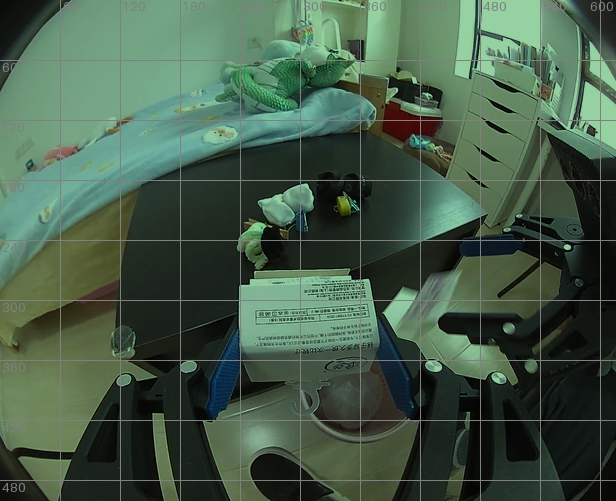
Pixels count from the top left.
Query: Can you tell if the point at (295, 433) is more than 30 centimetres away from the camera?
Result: yes
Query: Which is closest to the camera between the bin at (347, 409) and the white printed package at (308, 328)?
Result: the white printed package
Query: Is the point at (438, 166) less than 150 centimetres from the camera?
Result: yes
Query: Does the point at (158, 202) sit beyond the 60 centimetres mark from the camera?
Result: no
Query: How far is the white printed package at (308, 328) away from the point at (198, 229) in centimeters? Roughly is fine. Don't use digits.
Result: twenty-six centimetres
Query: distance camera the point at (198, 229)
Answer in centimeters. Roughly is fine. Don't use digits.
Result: thirty centimetres
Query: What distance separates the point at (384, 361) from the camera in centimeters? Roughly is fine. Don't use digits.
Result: nine centimetres
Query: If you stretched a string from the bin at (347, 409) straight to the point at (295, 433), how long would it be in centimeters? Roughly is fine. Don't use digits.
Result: thirteen centimetres
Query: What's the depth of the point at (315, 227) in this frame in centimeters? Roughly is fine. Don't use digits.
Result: thirty centimetres
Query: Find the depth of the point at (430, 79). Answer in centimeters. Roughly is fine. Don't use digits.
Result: one hundred twenty-four centimetres
